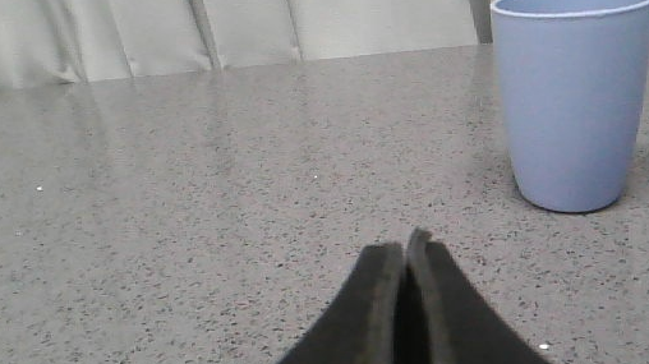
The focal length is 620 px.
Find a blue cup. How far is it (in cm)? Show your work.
Location: (574, 93)
Edge pixels: (502, 98), (643, 98)
Span in the image = 643 - 502 = 141 px
Actual span: about 6.6 cm
Distance from the camera = focal length * actual span / span in the image = 620 * 6.6 / 141 = 29.0 cm
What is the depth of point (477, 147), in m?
0.42
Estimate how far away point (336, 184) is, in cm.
38.2
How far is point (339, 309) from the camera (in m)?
0.09
